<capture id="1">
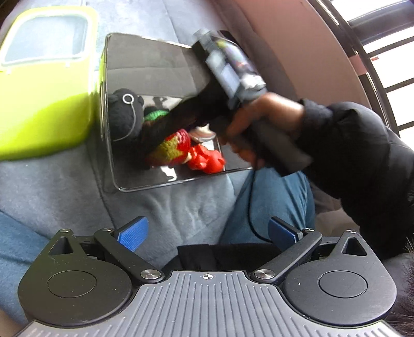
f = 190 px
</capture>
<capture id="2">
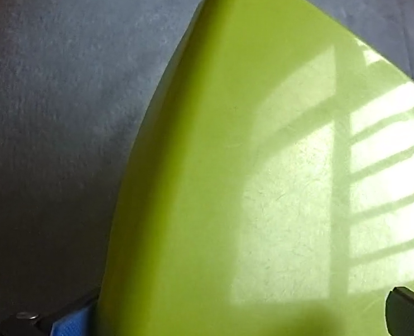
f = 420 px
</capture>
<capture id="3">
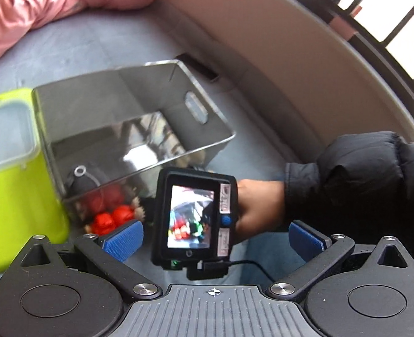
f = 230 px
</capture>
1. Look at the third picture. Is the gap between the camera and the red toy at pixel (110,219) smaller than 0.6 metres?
Yes
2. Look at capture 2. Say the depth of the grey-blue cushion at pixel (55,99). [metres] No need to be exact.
It's 0.28 metres away.
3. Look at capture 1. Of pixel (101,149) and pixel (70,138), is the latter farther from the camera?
No
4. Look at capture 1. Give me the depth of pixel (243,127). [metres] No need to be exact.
That's 0.21 metres.
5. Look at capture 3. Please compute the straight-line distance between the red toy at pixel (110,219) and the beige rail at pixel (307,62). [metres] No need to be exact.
~0.59 metres
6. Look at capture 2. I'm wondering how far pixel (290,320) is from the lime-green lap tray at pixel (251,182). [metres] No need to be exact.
Looks like 0.05 metres.
